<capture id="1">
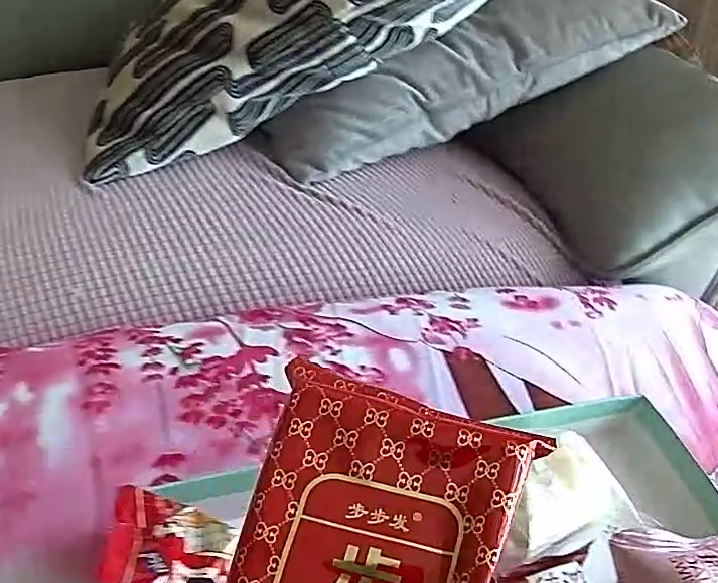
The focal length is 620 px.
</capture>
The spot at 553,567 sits 243 mm from the camera.
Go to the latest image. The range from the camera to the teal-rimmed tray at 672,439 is 319 mm.
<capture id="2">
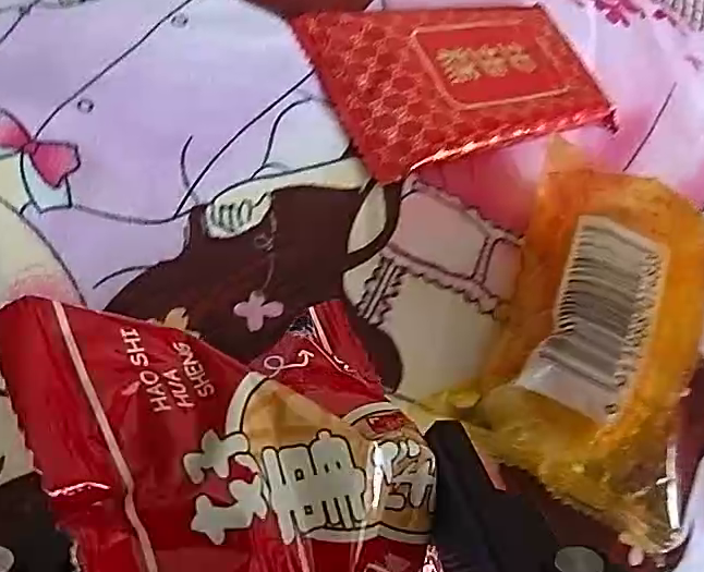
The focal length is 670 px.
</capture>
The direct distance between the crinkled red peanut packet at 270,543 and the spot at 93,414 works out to 28 mm.
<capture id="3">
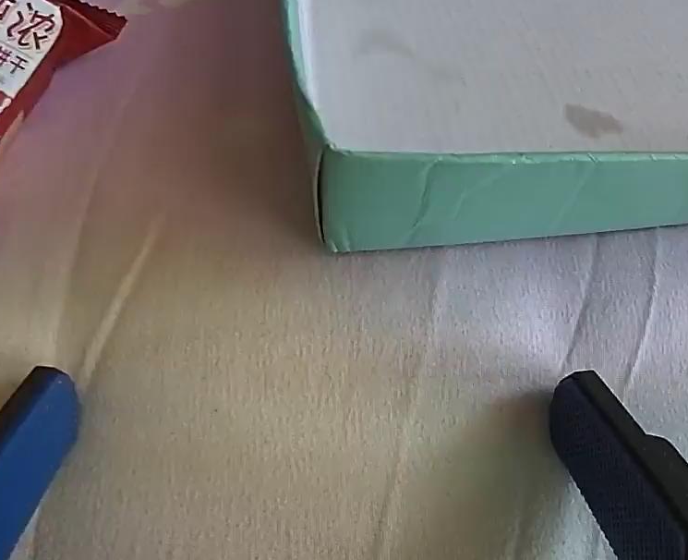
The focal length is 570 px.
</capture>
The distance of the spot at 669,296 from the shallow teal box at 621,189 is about 33 mm.
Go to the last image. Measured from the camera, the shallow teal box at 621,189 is 108 mm away.
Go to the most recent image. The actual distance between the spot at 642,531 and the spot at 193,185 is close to 120 mm.
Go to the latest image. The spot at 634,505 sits 75 mm from the camera.
